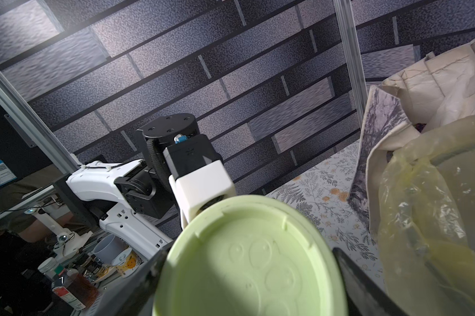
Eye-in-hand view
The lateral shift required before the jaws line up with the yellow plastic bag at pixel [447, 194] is 19.5 centimeters right.
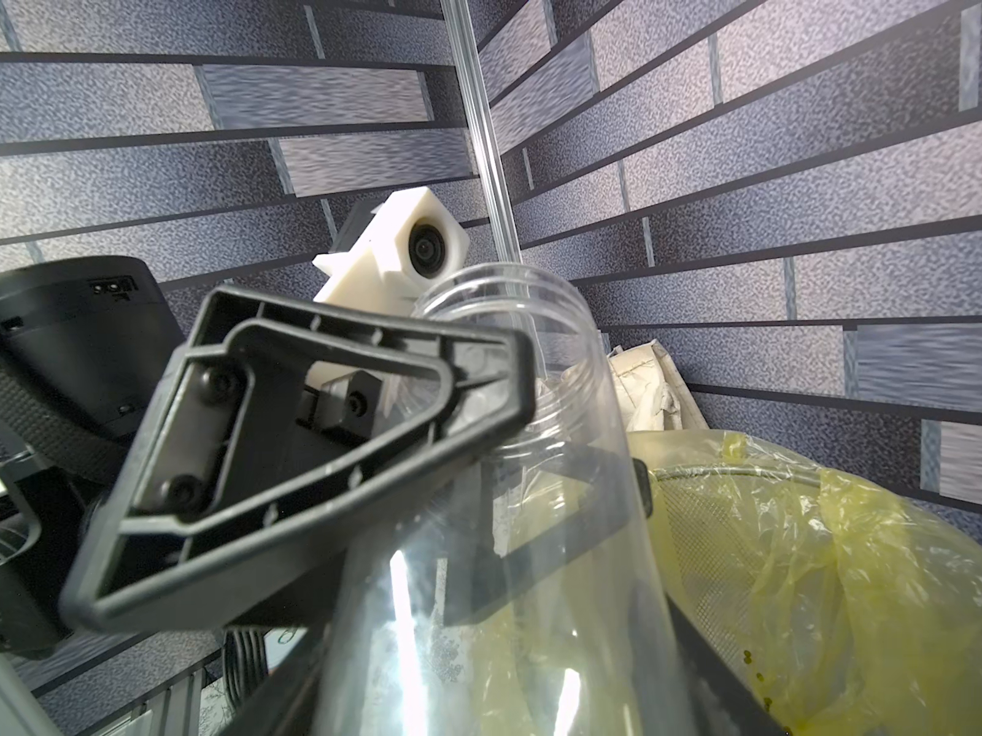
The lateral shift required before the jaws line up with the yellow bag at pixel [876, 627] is 21.8 centimeters right.
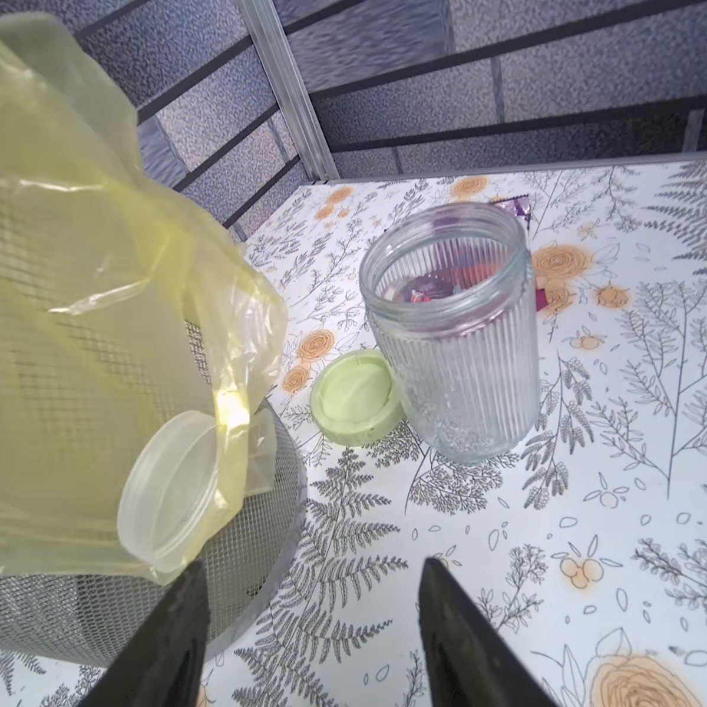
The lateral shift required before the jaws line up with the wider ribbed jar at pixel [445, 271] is 7.3 centimeters right.
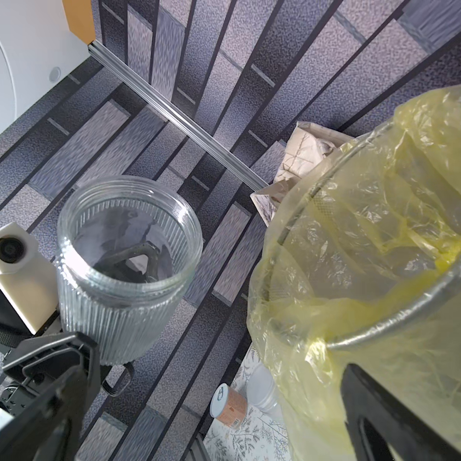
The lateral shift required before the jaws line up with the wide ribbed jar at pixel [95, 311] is 7.3 centimeters left.
